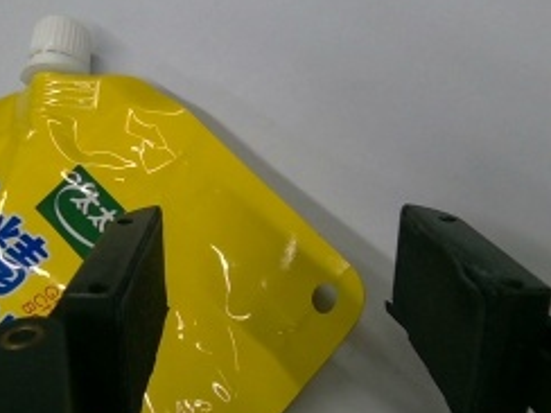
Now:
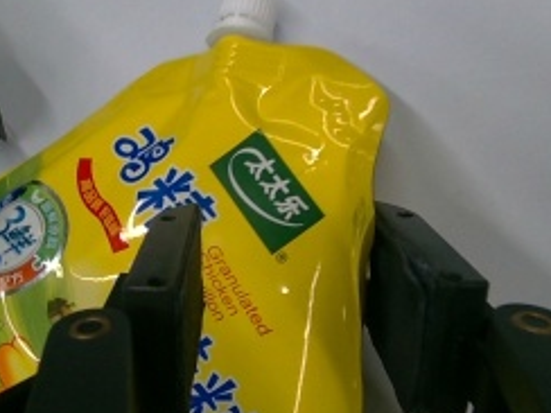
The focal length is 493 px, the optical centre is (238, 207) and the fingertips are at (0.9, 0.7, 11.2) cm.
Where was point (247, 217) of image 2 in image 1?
[79, 253]
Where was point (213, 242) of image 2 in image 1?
[49, 282]
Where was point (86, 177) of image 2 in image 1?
out of view
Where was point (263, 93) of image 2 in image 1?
[80, 127]
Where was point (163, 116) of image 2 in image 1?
out of view
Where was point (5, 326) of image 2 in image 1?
out of view
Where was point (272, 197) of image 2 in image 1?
[101, 229]
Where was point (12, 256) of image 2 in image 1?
out of view
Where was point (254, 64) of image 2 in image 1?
[69, 99]
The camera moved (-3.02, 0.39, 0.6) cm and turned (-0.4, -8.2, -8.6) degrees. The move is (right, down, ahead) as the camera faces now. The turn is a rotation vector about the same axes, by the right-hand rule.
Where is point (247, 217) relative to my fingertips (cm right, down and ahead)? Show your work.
Match in image 1: (79, 253)
Lens distortion: small
Without the rotation = (79, 253) rotated by (0.4, 8.2, 8.6) degrees = (149, 230)
Parallax in x = 149 − 247 = -98 px
Pixels from centre = 149 − 238 = -89 px
Depth = (focal length × move right − pixels from centre × move ahead) / parallax = (493 × (-3.02) − (-89) × 0.6) / (-98) = (-1488.86 − (-53.4)) / (-98) = -1435.46 / (-98) = 14.6 cm
Right of the camera = (x − centre x) × depth / focal length = (247 − 238) × 14.6 / 493 = 0.3 cm
Down from the camera = (y − centre y) × depth / focal length = (217 − 207) × 14.6 / 493 = 0.3 cm
From the fingertips = (right, down, depth) − fingertips = (0.3, 0.3, 14.6) − (0.9, 0.7, 11.2) = (-0.6, -0.4, 3.4) cm
Between the fingers? no
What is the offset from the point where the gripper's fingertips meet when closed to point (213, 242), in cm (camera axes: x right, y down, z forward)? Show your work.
Match in image 1: (49, 282)
Lens distortion: small
Without the rotation = (49, 282) rotated by (0.4, 8.2, 8.6) degrees = (118, 253)
Parallax in x = 118 − 213 = -95 px
Pixels from centre = 118 − 238 = -120 px
Depth = (focal length × move right − pixels from centre × move ahead) / parallax = (493 × (-3.02) − (-120) × 0.6) / (-95) = (-1488.86 − (-72)) / (-95) = -1416.86 / (-95) = 14.9 cm
Right of the camera = (x − centre x) × depth / focal length = (213 − 238) × 14.9 / 493 = -0.8 cm
Down from the camera = (y − centre y) × depth / focal length = (242 − 207) × 14.9 / 493 = 1.1 cm
From the fingertips = (right, down, depth) − fingertips = (-0.8, 1.1, 14.9) − (0.9, 0.7, 11.2) = (-1.7, 0.4, 3.7) cm
Between the fingers? no
